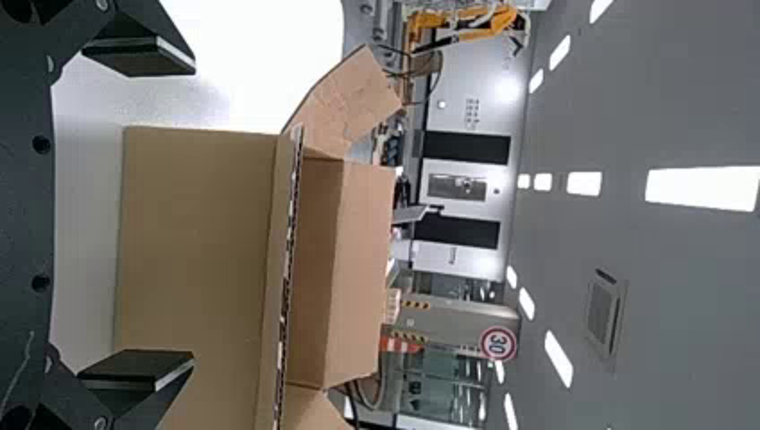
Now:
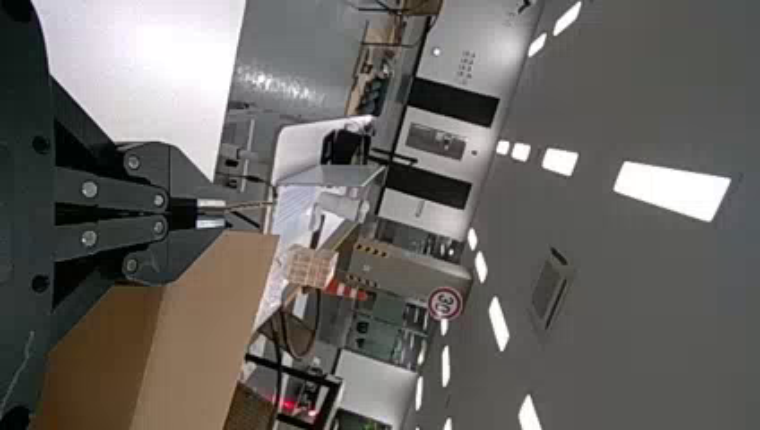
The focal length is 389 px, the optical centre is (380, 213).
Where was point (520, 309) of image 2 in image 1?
[578, 338]
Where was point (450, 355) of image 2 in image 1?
[513, 403]
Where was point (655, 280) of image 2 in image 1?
[712, 280]
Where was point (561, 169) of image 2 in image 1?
[587, 190]
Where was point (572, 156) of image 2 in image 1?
[596, 175]
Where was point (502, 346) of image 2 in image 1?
[568, 382]
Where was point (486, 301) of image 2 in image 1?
[540, 337]
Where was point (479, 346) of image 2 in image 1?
[542, 386]
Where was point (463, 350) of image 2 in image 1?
[525, 393]
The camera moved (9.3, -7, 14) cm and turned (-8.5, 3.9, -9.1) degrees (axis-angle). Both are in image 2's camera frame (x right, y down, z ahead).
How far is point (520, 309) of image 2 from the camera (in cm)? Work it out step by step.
Match in image 1: (578, 338)
Lens distortion: small
Without the rotation = (578, 338) rotated by (8.5, -3.9, 9.1) degrees = (523, 300)
Parallax in y = 300 − 309 = -9 px, too small to triangulate
Depth by eye ≈ 494.5 cm
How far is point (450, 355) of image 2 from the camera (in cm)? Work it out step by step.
Match in image 1: (513, 403)
Lens distortion: small
Without the rotation = (513, 403) rotated by (8.5, -3.9, 9.1) degrees = (452, 348)
Parallax in y = 348 − 355 = -7 px, too small to triangulate
Depth by eye ≈ 818.0 cm
